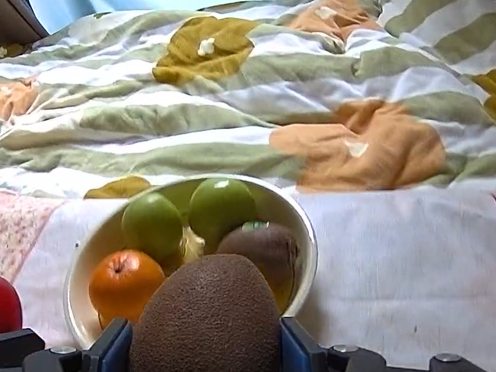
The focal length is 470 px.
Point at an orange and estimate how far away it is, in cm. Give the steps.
Location: (124, 279)
Endpoints: (101, 315), (144, 253)
Size in the image = √((144 - 101)² + (315 - 253)²) = 75 px
Real size ≈ 5.8 cm
Depth = focal length × real size / size in the image = 470 × 5.8 / 75 = 36.3 cm
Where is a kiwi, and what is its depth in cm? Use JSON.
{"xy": [205, 357], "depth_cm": 11.4}
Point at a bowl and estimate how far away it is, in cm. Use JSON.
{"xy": [276, 208], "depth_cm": 38.4}
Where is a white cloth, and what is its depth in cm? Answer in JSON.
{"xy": [416, 271], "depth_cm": 33.4}
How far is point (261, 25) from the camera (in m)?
0.964
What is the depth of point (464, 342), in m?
0.280
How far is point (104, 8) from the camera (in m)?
1.598
